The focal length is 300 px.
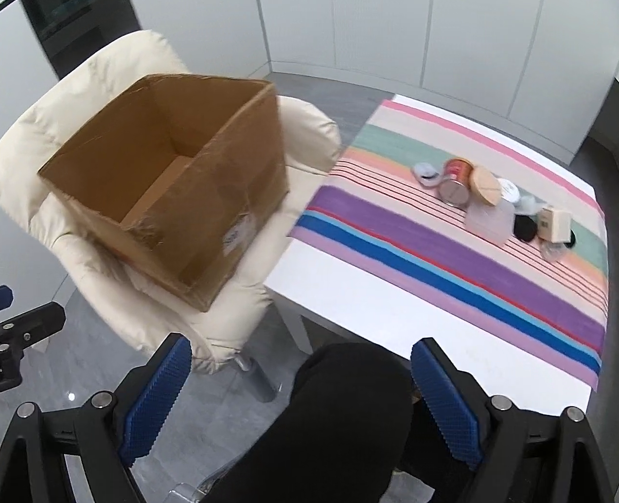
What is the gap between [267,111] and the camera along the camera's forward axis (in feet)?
1.243

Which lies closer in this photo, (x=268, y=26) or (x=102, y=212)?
(x=102, y=212)

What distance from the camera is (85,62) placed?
431 millimetres

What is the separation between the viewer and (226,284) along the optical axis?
1.558 feet

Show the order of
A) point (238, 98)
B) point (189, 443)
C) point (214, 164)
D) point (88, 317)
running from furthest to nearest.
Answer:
1. point (88, 317)
2. point (189, 443)
3. point (238, 98)
4. point (214, 164)

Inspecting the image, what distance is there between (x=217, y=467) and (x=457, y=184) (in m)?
0.910

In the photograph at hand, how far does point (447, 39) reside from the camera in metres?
1.039

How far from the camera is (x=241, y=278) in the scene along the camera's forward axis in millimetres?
484

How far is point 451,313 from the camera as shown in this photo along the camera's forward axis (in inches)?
14.85

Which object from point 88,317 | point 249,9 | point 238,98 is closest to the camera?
point 238,98

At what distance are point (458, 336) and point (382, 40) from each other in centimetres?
143.8

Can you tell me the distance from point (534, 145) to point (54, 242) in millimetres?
1988

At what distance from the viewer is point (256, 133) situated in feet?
1.244

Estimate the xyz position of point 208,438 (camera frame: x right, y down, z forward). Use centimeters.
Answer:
(-29.0, 54.4, 71.0)

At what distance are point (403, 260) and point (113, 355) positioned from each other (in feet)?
3.253

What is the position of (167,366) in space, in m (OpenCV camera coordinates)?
(-0.048, 0.039, 0.087)

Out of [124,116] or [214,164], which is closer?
[214,164]

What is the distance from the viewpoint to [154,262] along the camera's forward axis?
1.012 ft

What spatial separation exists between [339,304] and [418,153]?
0.342 m

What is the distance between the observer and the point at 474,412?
0.066 meters

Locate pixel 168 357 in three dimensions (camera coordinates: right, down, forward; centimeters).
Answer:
(-4.8, 3.6, 8.9)

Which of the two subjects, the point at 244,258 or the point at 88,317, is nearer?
the point at 244,258

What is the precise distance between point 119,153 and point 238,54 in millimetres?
1349
